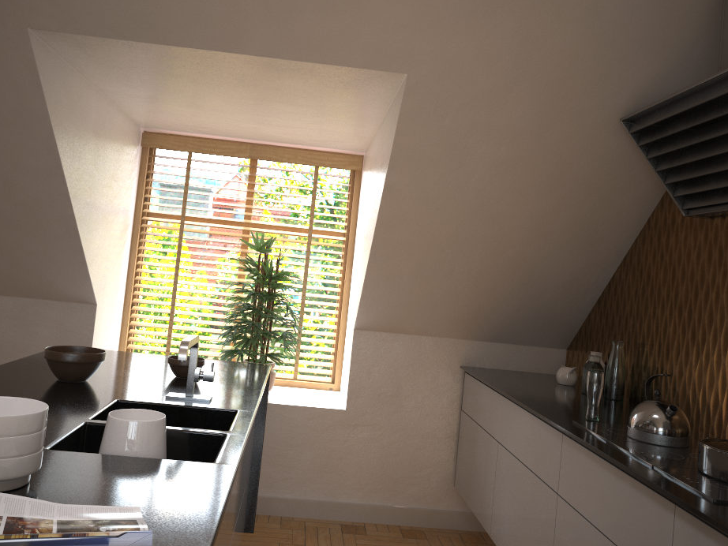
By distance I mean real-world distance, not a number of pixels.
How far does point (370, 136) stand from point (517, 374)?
158 cm

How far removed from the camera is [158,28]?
101 inches

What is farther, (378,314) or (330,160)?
(330,160)

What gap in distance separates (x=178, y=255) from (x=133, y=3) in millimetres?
2202

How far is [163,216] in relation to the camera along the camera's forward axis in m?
4.59

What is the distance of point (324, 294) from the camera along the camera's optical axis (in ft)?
15.4

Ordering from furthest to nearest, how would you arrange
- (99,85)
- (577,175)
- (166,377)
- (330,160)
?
(330,160)
(99,85)
(577,175)
(166,377)

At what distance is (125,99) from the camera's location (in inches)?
144

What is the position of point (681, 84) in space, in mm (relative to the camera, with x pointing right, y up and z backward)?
(1239, 738, -2717)

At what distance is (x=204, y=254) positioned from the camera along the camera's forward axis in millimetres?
4515

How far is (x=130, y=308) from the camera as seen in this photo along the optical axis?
14.9ft

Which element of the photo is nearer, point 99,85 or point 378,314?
point 99,85

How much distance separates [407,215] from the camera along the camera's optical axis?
331 cm

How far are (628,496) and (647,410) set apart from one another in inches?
16.8

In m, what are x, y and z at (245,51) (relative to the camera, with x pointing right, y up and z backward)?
(-0.45, 0.85, -2.64)

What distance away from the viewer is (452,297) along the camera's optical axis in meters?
3.79

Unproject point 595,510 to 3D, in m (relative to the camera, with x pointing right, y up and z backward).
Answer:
(0.72, -0.74, -2.23)

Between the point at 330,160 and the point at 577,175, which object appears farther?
the point at 330,160

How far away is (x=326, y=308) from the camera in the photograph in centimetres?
470

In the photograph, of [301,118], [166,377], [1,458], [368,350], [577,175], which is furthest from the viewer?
[368,350]

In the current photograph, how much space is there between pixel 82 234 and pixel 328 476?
1.89 meters

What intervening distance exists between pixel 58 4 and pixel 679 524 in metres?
2.59

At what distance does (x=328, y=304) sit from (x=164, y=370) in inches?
70.1
